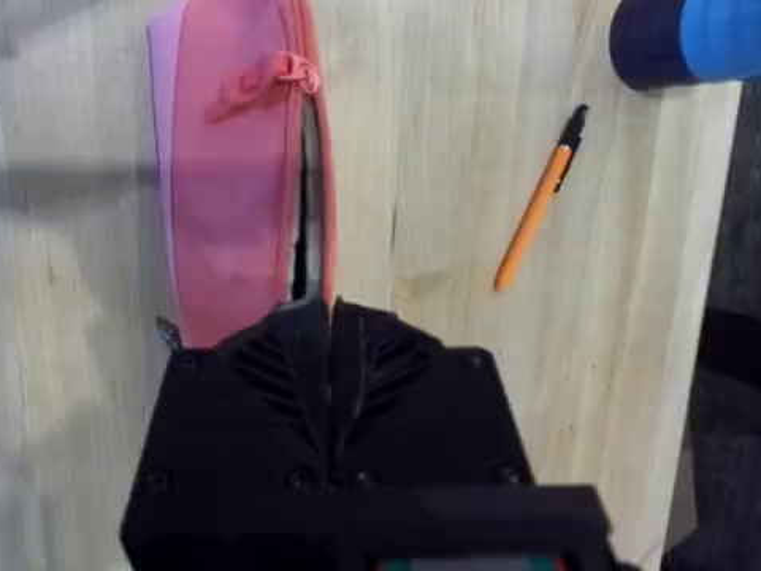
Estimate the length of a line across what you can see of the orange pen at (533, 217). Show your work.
Physical span ≈ 14.7 cm
Edge pixels: (499, 291), (585, 105)
Apparent span = sqrt((585 - 499)^2 + (291 - 105)^2) = 205 px
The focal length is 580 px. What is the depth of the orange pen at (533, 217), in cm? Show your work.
Depth = focal length * physical span / apparent span = 580 * 14.7 / 205 = 41.6 cm
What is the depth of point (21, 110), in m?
0.298
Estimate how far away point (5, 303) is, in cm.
31.5
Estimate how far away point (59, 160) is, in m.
0.310
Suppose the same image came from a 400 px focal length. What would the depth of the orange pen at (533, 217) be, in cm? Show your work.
Depth = focal length * physical span / apparent span = 400 * 14.7 / 205 = 28.7 cm
